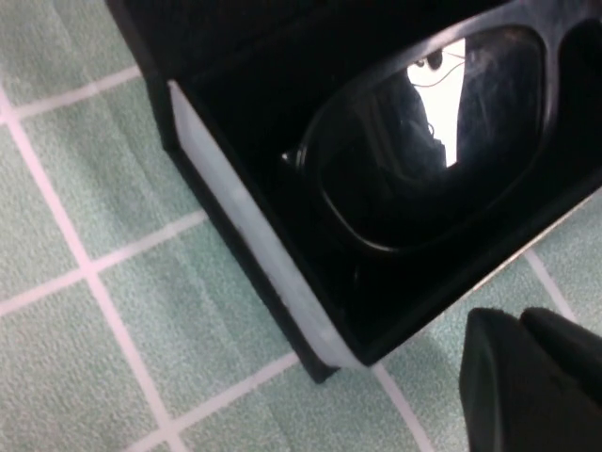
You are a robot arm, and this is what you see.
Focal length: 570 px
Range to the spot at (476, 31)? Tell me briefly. Close to 12cm.
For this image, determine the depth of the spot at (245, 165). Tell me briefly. It's 10cm away.
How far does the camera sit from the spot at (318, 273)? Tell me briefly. Approximately 10cm.
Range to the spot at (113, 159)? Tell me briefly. 13cm from the camera.
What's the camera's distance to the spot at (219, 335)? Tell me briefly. About 13cm from the camera.
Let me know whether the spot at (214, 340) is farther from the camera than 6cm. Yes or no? yes
